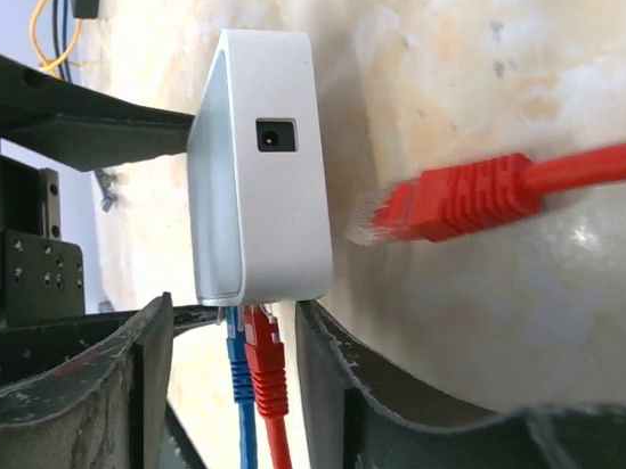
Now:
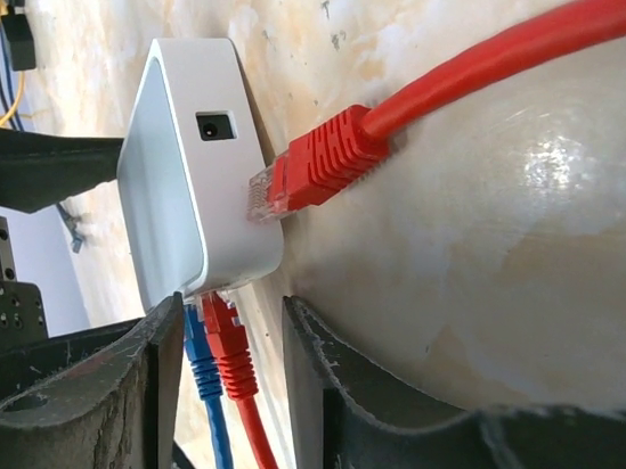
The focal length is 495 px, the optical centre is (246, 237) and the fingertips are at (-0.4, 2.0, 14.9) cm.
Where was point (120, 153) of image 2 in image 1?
[190, 131]
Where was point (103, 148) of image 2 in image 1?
[177, 124]
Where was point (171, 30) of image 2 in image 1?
[280, 12]
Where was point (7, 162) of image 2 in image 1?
[81, 123]
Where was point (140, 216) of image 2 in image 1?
[204, 202]
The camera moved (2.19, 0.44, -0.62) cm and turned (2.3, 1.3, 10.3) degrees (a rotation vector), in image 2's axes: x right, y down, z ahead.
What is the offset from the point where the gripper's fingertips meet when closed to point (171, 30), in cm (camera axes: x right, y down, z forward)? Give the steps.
In image 1: (280, 12)
Lens distortion: small
Corrected for the turn = (280, 12) rotated by (-2.3, -1.3, -10.3) degrees = (230, 34)
Shift in x = 230 - 171 = 59 px
Pixels from centre = 230 - 246 = -16 px
Depth = (focal length * move right - pixels from centre * move ahead) / shift = (495 * 2.19 - (-16) * (-0.62)) / 59 = (1084.05 - 9.92) / 59 = 1074.13 / 59 = 18.2 cm
Right of the camera = (x - centre x) * depth / focal length = (171 - 246) * 18.2 / 495 = -2.8 cm
Down from the camera = (y - centre y) * depth / focal length = (30 - 237) * 18.2 / 495 = -7.6 cm
Offset = (right, down, depth) - fingertips = (-2.8, -7.6, 18.2) - (-0.4, 2.0, 14.9) = (-2.4, -9.6, 3.3) cm
Would the fingertips close on that exact spot? no
